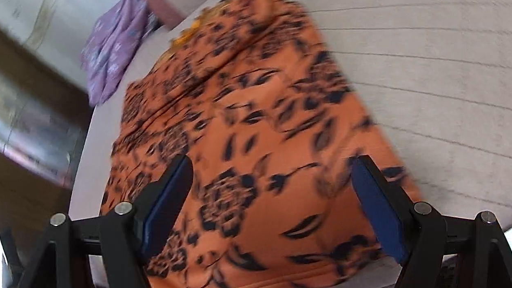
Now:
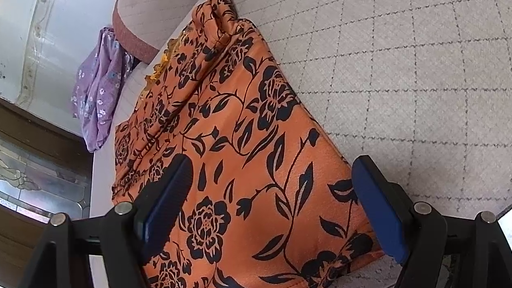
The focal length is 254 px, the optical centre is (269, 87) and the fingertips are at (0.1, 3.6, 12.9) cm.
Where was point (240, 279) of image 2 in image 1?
[260, 257]
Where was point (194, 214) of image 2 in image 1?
[213, 185]
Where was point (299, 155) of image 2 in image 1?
[346, 139]
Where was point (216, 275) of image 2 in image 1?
[230, 251]
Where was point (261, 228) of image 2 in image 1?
[295, 205]
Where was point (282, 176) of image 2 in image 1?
[326, 157]
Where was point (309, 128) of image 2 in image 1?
[360, 115]
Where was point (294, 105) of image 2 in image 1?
[346, 92]
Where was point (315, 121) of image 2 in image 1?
[367, 110]
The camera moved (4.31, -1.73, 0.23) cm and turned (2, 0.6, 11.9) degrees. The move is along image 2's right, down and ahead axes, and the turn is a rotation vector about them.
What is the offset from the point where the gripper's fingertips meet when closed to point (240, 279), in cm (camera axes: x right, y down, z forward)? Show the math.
Match in image 1: (260, 257)
Lens distortion: too large to triangulate
Estimated depth ≈ 15.6 cm
Right of the camera ≈ -2.2 cm
Down from the camera ≈ 15.1 cm
From the fingertips = (right, down, depth) − fingertips = (-2.2, 15.1, 15.6) − (0.1, 3.6, 12.9) = (-2.3, 11.5, 2.7) cm
Would the fingertips close on that exact spot? no
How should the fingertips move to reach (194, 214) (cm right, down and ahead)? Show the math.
Match in image 1: (213, 185)
Lens distortion: too large to triangulate
Estimated depth ≈ 24.0 cm
Right of the camera ≈ -8.0 cm
Down from the camera ≈ 13.7 cm
From the fingertips = (right, down, depth) − fingertips = (-8.0, 13.7, 24.0) − (0.1, 3.6, 12.9) = (-8.1, 10.1, 11.1) cm
Would the fingertips close on that exact spot? no
